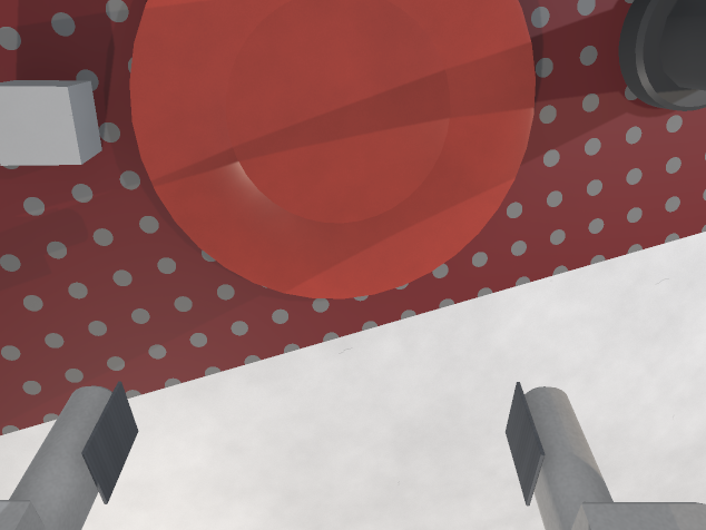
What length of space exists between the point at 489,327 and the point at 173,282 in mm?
236

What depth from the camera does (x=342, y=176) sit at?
34.1 cm

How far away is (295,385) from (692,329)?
33.1 centimetres

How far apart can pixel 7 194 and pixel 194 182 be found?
0.112 meters

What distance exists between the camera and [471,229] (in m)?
0.359

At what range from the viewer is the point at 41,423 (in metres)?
0.383

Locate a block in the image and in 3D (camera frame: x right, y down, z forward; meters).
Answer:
[46, 123], at (-0.156, -0.072, 0.271)

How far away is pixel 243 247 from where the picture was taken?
1.120 feet

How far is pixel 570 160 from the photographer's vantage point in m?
0.365

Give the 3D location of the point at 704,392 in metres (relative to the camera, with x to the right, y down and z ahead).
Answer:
(0.314, 0.114, 0.474)

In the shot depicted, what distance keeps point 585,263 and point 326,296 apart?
19.8cm

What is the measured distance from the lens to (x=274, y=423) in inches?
16.38

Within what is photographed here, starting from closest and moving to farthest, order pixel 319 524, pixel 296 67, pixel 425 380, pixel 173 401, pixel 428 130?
pixel 296 67 → pixel 428 130 → pixel 173 401 → pixel 425 380 → pixel 319 524

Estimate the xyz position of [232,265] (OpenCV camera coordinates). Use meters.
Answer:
(-0.078, 0.000, 0.343)

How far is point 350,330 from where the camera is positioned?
39.1cm

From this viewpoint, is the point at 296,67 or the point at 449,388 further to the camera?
the point at 449,388

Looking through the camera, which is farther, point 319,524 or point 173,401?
point 319,524

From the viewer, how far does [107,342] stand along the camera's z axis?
0.366 m

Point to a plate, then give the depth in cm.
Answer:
[332,130], 32.9 cm
